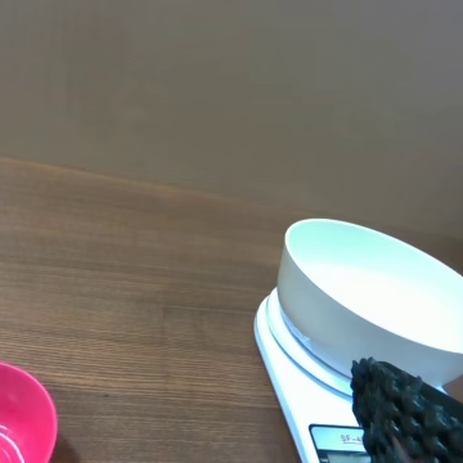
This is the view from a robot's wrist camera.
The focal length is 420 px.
Question: A vertical line starts at the photo's centre and slides sideways. To cross the scale at column 313, row 387 before reaching a side edge, which way should it slide, right or left?
Answer: right

Question: If a crop mistakenly cut the scale at column 313, row 387 out of the photo, which half was kept, right or left?
Answer: left

